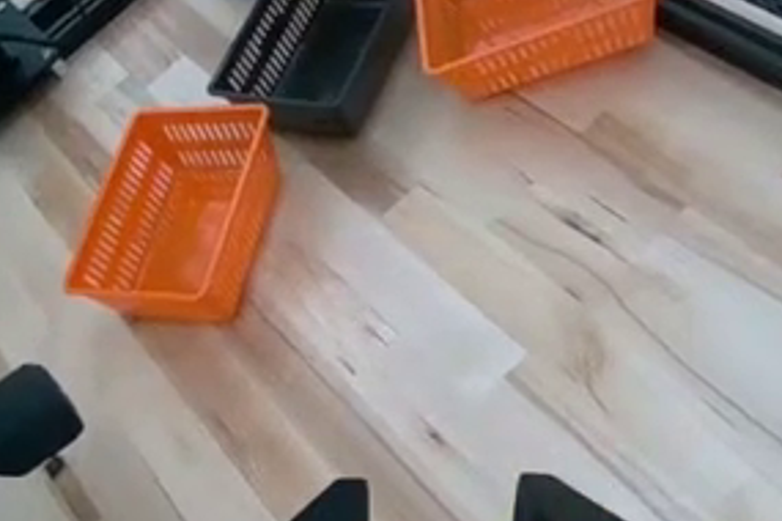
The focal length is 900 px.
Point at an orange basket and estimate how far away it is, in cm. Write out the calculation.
Location: (190, 193)
Opposite edges: (144, 316), (215, 109)
Apparent size = √((215 - 144)² + (316 - 109)²) = 219 px
Actual size ≈ 15.7 cm
Distance from the camera = focal length × actual size / apparent size = 900 × 15.7 / 219 = 64.5 cm
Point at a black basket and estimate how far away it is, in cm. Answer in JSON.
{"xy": [330, 26], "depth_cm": 70.8}
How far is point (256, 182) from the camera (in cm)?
61.1
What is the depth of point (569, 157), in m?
0.58
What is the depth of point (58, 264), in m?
0.70
